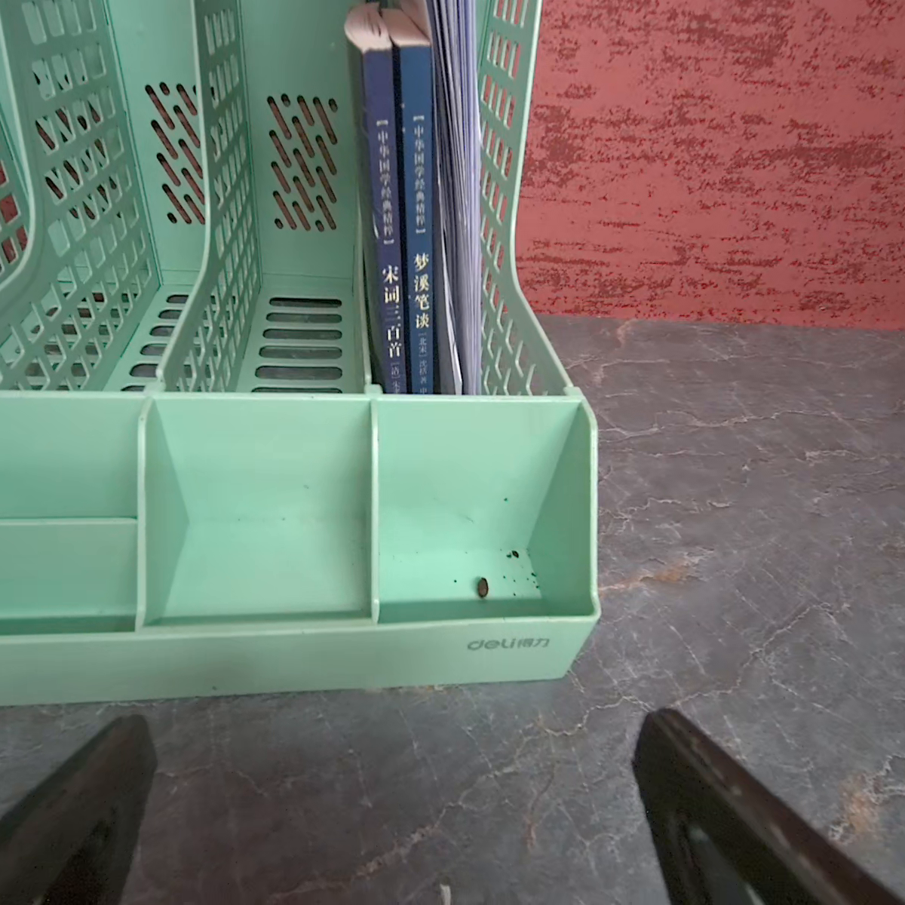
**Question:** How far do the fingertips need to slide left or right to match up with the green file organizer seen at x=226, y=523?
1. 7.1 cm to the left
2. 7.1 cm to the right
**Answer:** 1

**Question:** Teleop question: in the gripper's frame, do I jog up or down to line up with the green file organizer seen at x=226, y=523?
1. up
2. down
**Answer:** 2

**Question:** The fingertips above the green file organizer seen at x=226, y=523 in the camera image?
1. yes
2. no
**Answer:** 2

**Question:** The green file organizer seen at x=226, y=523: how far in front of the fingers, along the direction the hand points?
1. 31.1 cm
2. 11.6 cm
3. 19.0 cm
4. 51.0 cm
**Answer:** 2

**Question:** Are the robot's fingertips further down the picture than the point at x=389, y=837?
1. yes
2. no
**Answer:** 2

